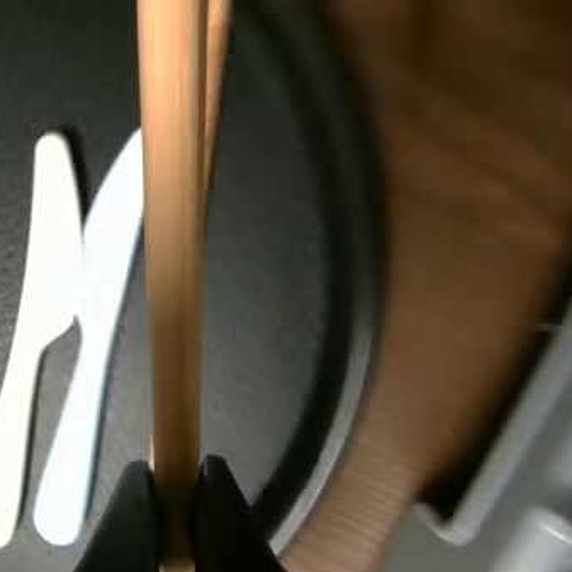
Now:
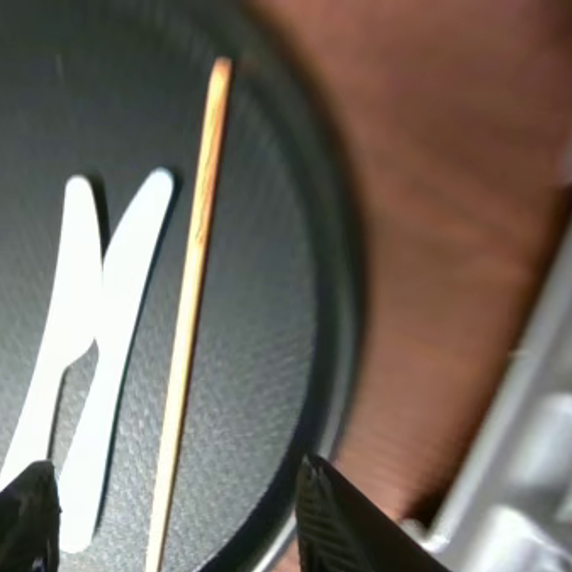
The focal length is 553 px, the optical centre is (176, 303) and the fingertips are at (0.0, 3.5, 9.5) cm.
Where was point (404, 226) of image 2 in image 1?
[424, 181]
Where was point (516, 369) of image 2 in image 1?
[554, 351]
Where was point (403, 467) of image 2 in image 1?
[415, 448]
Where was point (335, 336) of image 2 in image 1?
[346, 314]
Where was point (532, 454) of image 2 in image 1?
out of view
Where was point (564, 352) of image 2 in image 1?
out of view
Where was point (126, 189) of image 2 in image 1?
[108, 146]
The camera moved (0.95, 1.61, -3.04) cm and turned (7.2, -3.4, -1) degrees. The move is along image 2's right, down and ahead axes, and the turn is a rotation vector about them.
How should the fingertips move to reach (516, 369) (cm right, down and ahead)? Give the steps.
In image 1: (554, 351)
Lens distortion: small
With the camera's turn undone = (554, 351) rotated by (-7.2, 3.4, 1) degrees = (611, 433)
Parallax in x = 611 − 516 = 95 px
Pixels from centre = 611 − 176 = 435 px
Depth = (focal length × move right − pixels from centre × move ahead) / parallax = (553 × 0.95 − 435 × (-3.04)) / 95 = (525.35 − (-1322.4)) / 95 = 1847.75 / 95 = 19.4 cm
Right of the camera ≈ 12.1 cm
Down from the camera ≈ 2.3 cm
Offset = (right, down, depth) − fingertips = (12.1, 2.3, 19.4) − (0.0, 3.5, 9.5) = (12.1, -1.2, 9.9) cm
Between the fingers? no
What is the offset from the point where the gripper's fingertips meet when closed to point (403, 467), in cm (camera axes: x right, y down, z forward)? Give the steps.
In image 1: (415, 448)
Lens distortion: small
With the camera's turn undone = (415, 448) rotated by (-7.2, 3.4, 1) degrees = (463, 536)
Parallax in y = 536 − 467 = 69 px
Pixels from centre = 536 − 303 = 233 px
Depth = (focal length × move down − pixels from centre × move ahead) / parallax = (553 × 1.61 − 233 × (-3.04)) / 69 = (890.33 − (-708.32)) / 69 = 1598.65 / 69 = 23.2 cm
Right of the camera = (x − centre x) × depth / focal length = (403 − 176) × 23.2 / 553 = 9.5 cm
Down from the camera = (y − centre y) × depth / focal length = (467 − 303) × 23.2 / 553 = 6.9 cm
Offset = (right, down, depth) − fingertips = (9.5, 6.9, 23.2) − (0.0, 3.5, 9.5) = (9.5, 3.4, 13.7) cm
Between the fingers? no
